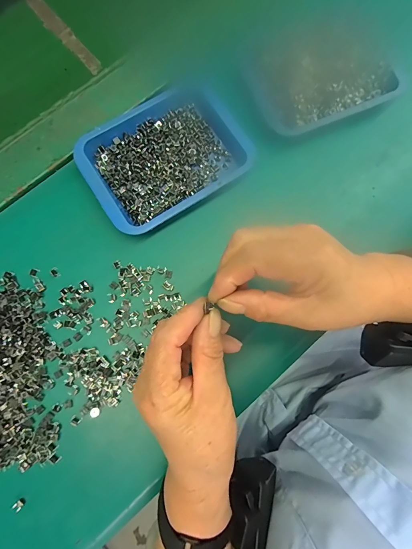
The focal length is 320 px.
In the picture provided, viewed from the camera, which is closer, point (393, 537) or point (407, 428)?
point (393, 537)

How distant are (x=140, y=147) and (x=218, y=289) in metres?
0.202

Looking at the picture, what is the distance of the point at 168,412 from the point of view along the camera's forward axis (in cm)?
18.9

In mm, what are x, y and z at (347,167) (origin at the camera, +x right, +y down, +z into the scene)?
(149, -112, 336)

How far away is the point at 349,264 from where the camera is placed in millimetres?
196

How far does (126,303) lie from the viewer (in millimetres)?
306

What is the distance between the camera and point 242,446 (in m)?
0.386

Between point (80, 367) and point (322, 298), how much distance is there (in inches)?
8.72

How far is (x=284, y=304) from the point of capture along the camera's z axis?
0.656 feet

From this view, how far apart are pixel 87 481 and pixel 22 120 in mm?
369

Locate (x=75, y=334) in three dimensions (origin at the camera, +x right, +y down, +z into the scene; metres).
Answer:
(-0.123, 0.057, 0.300)

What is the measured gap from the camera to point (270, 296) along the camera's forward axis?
0.202 meters

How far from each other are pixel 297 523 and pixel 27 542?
0.750 feet

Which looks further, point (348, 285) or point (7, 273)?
point (7, 273)

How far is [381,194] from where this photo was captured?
0.334 metres

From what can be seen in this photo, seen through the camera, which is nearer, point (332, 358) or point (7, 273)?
point (7, 273)

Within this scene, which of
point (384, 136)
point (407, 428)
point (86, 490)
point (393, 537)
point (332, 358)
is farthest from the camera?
point (332, 358)

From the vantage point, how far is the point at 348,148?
33.9 centimetres

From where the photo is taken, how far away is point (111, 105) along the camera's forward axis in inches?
13.34

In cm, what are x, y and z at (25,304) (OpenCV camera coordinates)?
(-17.0, 2.8, 30.1)

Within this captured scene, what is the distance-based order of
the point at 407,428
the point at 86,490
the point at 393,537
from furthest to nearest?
the point at 86,490 > the point at 407,428 > the point at 393,537

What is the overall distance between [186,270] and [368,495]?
222 millimetres

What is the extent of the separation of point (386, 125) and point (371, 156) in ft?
0.145
